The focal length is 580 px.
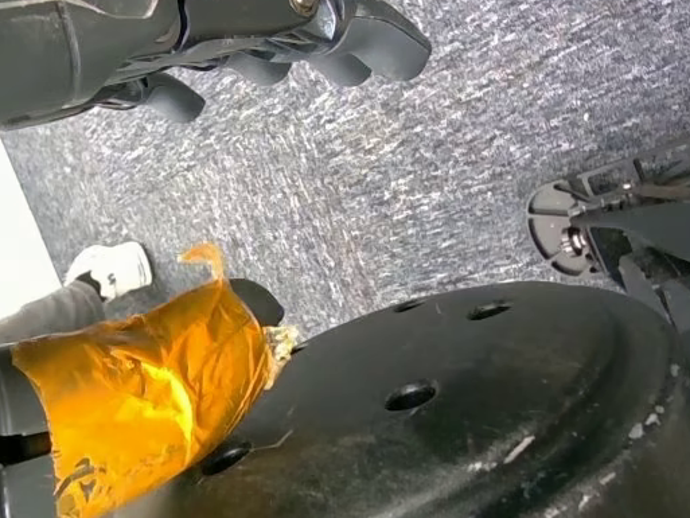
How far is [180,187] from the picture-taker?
840 mm

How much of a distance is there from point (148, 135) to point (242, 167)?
0.192 meters

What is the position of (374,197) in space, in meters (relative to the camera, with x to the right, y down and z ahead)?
(0.032, -0.071, 0.673)

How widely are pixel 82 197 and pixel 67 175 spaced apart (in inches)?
2.05

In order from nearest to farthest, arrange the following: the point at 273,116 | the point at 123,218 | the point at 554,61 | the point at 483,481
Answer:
the point at 483,481 < the point at 554,61 < the point at 273,116 < the point at 123,218

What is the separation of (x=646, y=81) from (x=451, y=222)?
0.216 metres

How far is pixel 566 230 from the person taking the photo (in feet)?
1.775

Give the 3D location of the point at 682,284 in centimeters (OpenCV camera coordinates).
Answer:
(14.9, 1.1, 27.8)

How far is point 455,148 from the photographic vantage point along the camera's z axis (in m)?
0.607

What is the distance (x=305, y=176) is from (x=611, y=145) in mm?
333

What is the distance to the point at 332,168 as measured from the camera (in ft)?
2.267

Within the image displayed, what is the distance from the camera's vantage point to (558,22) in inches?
20.58

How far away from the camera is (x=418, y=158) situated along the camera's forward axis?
0.629 meters

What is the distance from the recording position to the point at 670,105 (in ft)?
1.645

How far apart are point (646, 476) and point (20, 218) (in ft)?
3.986

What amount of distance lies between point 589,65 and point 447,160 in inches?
6.09

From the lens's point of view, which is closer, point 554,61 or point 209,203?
point 554,61

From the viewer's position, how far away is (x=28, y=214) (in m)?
1.092

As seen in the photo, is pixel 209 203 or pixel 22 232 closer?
pixel 209 203

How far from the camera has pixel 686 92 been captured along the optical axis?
49.3cm

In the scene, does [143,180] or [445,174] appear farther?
[143,180]

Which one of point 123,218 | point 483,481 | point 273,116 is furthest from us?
point 123,218

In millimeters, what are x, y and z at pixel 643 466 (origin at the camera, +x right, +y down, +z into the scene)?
(35, 25, 75)
